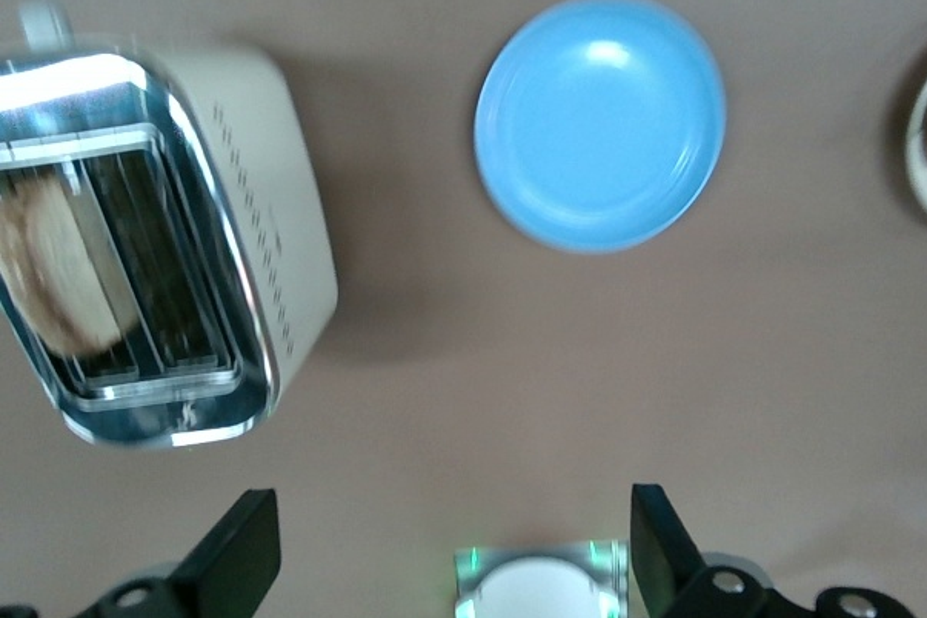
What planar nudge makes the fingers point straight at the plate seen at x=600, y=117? 9.5 centimetres to the right / 16.1 centimetres up
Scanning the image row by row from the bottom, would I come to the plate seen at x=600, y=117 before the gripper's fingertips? no
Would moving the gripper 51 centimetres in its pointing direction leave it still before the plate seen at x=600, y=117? no
